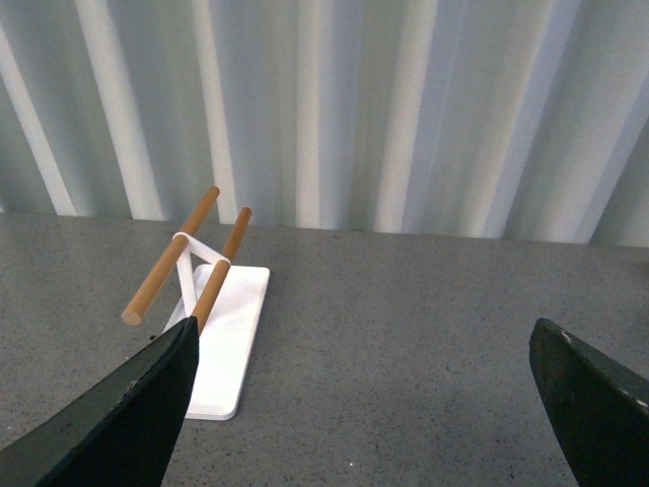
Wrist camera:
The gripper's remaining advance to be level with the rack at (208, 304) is 20 cm.
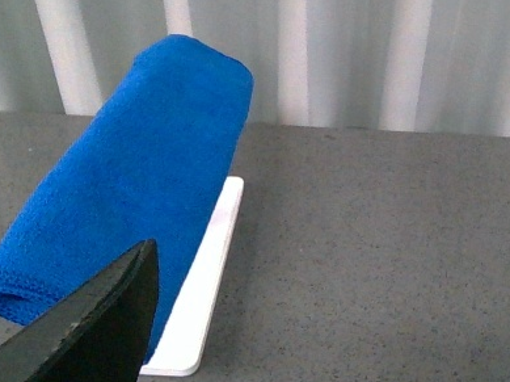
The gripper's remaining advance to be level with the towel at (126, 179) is 21 cm.
